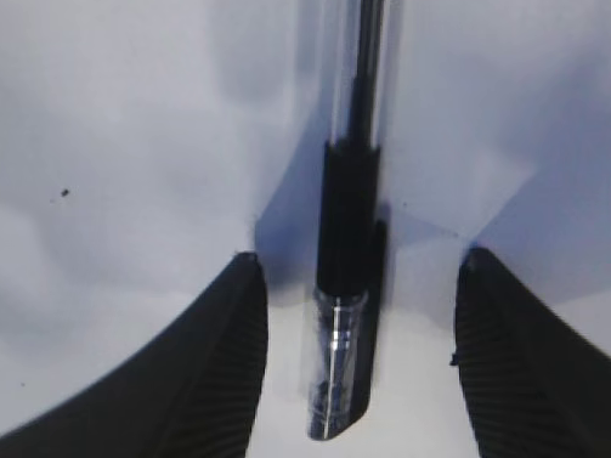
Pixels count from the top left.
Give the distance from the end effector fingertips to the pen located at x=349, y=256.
1.1 centimetres away.
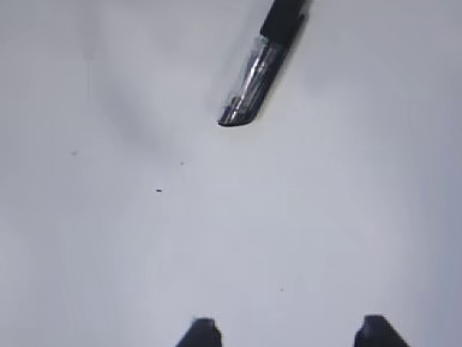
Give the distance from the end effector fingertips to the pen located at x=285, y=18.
13.8 centimetres away.
